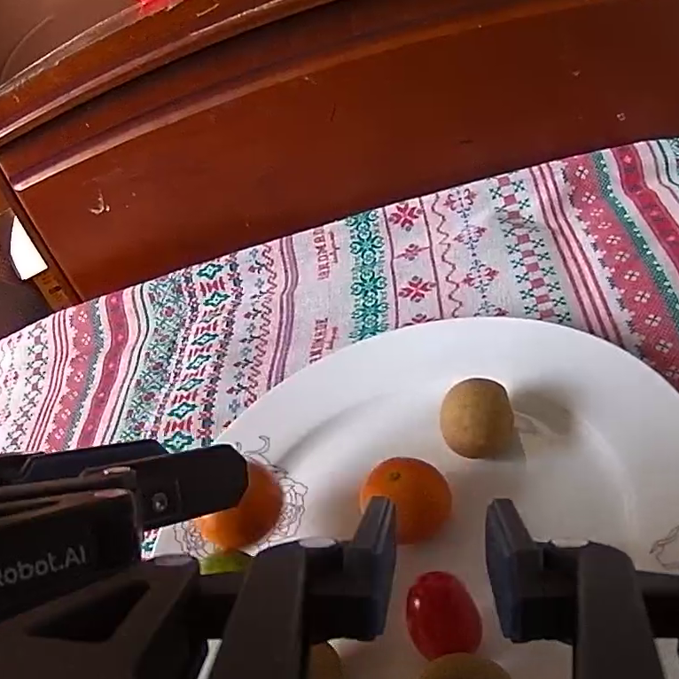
(1) Does the brownish-green fruit at column 479, row 425 measure less than 40mm from side to side? True or false?
Solution: true
(2) How far off is the white plate from whoever took this picture? Answer in a sentence.
Solution: The white plate has a depth from the camera of 216mm.
(3) Could you estimate how far the red tomato is from the camera? Answer in a sentence.
Solution: The range from the camera to the red tomato is 173mm.
(4) Tell me the distance between the small orange at column 415, row 484 and the red tomato at column 444, row 624. Answer in a sentence.
Solution: Measured point to point, the small orange at column 415, row 484 and the red tomato at column 444, row 624 are 50mm apart.
